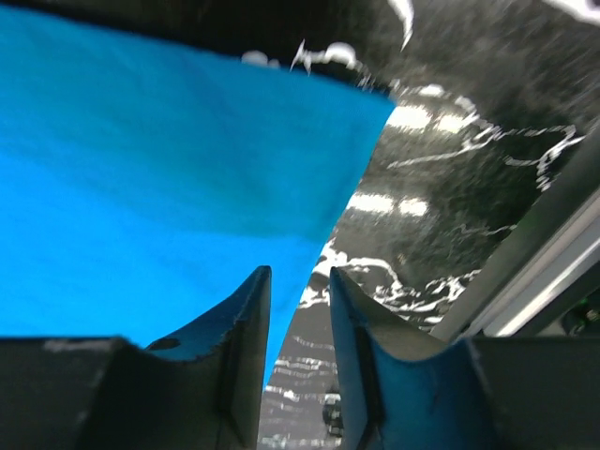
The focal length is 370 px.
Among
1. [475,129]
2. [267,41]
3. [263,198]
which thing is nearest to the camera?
[267,41]

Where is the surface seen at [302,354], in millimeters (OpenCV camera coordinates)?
(-1, 91, 265)

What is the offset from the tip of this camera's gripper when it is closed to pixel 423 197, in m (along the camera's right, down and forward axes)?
(0.053, -0.033, 0.007)

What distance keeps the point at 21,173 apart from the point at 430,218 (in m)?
0.17

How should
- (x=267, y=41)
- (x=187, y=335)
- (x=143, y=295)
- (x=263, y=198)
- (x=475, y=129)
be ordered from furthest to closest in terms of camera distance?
(x=143, y=295) → (x=263, y=198) → (x=475, y=129) → (x=267, y=41) → (x=187, y=335)

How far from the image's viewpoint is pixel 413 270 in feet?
0.63

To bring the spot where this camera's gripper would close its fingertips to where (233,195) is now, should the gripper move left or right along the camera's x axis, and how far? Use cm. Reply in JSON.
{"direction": "left", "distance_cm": 2.8}

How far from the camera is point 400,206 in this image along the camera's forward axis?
160mm

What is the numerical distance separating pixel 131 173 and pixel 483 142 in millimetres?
137

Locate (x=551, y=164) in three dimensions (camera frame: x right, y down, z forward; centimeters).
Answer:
(9.7, -2.5, 14.2)

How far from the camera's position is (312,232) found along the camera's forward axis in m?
0.17

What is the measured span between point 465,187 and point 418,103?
1.82 inches

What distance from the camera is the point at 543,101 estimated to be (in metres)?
0.12

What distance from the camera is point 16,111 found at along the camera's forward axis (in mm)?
128

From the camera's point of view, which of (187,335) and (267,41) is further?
(267,41)

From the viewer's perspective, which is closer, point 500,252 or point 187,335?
point 187,335

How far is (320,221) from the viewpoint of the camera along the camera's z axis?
16.4cm

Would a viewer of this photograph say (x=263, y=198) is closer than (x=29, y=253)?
Yes

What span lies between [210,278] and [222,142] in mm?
85

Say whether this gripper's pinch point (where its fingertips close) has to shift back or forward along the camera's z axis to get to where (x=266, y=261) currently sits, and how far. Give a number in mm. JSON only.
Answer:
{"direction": "forward", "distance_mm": 35}

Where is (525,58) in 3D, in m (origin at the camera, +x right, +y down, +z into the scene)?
(0.069, -0.053, 0.113)

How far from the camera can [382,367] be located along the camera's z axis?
0.192ft

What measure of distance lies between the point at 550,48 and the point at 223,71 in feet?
0.33

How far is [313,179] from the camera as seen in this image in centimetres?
14.8

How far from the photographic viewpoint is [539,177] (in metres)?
0.15

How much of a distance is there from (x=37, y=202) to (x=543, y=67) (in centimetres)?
20.2

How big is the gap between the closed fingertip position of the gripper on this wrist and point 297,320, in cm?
9.0
